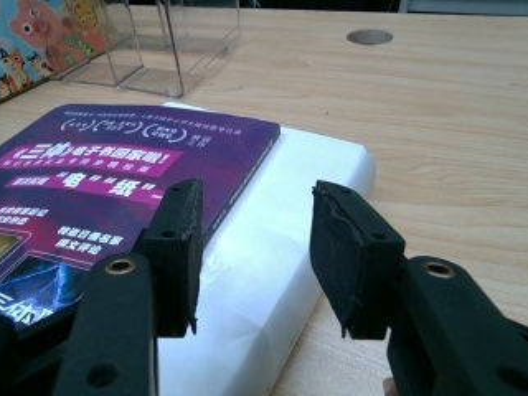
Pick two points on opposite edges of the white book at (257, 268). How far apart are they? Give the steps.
Actual span ≈ 5.3 cm
Opposite edges: (209, 244), (319, 299)
Span in the image = sqrt((319 - 209)^2 + (299 - 244)^2) = 123 px
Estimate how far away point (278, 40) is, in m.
0.425
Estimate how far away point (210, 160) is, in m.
0.189
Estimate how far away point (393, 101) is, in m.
0.299
